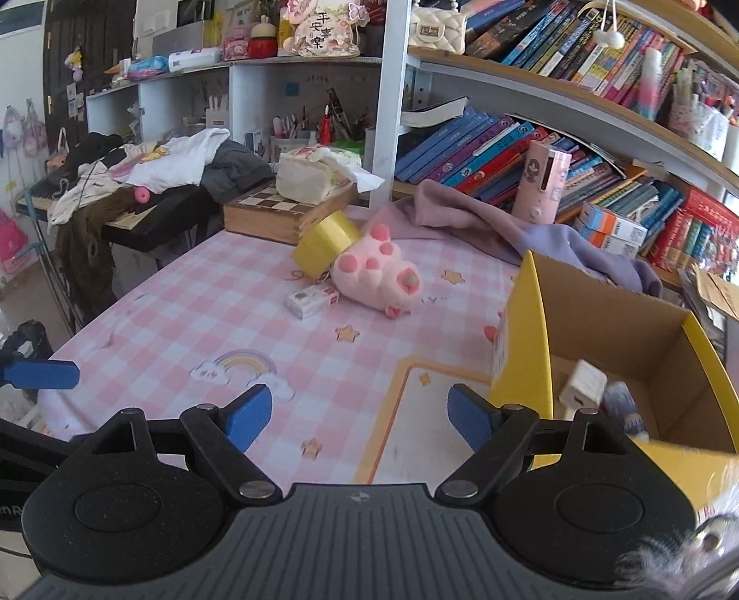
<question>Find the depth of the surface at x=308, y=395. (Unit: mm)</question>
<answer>303</answer>
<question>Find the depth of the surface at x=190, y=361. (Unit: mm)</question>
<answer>318</answer>
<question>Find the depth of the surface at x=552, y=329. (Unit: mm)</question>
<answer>348</answer>
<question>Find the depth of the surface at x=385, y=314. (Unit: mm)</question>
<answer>406</answer>
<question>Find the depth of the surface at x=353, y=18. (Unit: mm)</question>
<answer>476</answer>
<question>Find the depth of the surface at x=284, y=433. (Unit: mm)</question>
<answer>268</answer>
